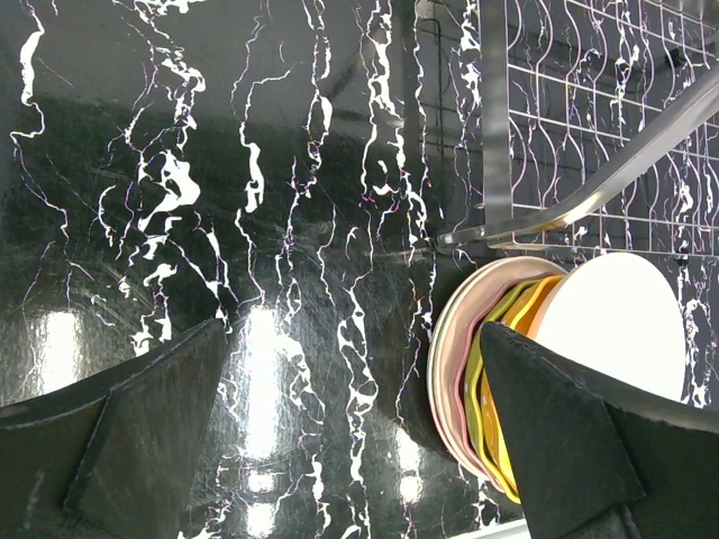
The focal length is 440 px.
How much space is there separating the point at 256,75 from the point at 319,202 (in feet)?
0.350

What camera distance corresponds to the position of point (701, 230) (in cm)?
57.1

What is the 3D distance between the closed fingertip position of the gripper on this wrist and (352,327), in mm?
207

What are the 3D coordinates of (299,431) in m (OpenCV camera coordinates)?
(-0.047, 0.120, 0.332)

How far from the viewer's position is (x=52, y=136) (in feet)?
0.900

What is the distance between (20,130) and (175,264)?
12.1 centimetres

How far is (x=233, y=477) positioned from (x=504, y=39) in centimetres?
38.4

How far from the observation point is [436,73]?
0.403 m

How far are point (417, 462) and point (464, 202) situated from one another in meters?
0.235

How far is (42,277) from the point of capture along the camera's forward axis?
0.881ft

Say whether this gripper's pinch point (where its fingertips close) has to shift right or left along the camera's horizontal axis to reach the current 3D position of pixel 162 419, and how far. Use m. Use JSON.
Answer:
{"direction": "left", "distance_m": 0.043}

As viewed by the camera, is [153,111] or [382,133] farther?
[382,133]

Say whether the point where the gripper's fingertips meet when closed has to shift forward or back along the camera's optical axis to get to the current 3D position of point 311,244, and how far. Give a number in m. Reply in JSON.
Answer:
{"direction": "forward", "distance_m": 0.195}

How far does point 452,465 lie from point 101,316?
30.7 cm

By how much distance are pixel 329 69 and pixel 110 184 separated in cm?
19.1

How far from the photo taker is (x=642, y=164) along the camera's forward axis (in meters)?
0.232

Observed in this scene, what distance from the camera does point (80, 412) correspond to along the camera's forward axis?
0.071 meters

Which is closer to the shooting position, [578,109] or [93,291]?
[93,291]

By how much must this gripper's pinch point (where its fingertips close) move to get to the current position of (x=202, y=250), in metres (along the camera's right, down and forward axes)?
(-0.110, -0.035, 0.160)

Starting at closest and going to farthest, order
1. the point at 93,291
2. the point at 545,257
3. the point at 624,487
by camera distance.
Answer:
the point at 624,487
the point at 93,291
the point at 545,257

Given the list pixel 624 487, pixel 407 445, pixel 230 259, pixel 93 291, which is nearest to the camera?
pixel 624 487

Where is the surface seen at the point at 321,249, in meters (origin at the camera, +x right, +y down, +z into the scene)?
(-0.031, -0.019, 0.347)

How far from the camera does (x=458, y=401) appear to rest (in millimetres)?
344

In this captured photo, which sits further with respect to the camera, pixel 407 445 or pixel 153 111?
pixel 407 445

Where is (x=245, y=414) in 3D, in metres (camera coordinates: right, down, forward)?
(-0.084, 0.102, 0.316)

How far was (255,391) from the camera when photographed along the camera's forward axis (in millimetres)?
320

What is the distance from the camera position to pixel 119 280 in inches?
11.27
